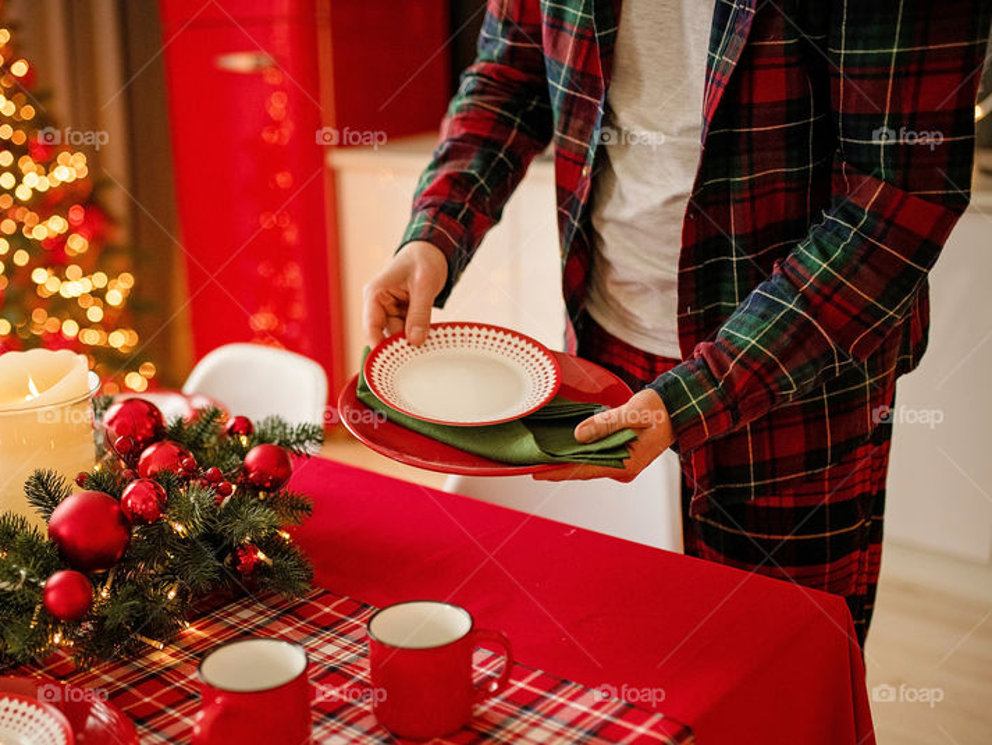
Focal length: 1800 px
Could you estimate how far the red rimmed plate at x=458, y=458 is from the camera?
Approx. 5.1 feet
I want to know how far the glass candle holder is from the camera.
Approx. 5.1 feet
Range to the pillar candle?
Approx. 5.1 feet
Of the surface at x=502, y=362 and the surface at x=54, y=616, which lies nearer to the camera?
The surface at x=54, y=616
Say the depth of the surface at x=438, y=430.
Approx. 5.2 feet
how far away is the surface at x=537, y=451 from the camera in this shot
Approx. 5.0 feet
